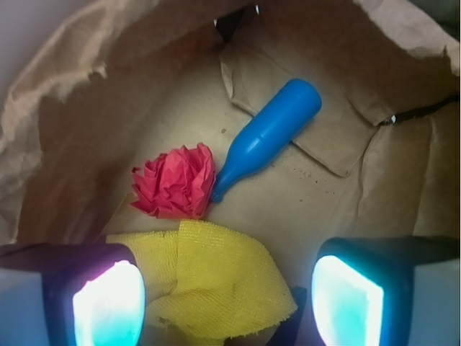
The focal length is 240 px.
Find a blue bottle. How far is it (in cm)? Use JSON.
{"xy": [297, 104], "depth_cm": 17.6}
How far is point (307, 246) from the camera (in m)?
0.195
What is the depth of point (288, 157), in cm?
20.4
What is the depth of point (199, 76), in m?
0.203
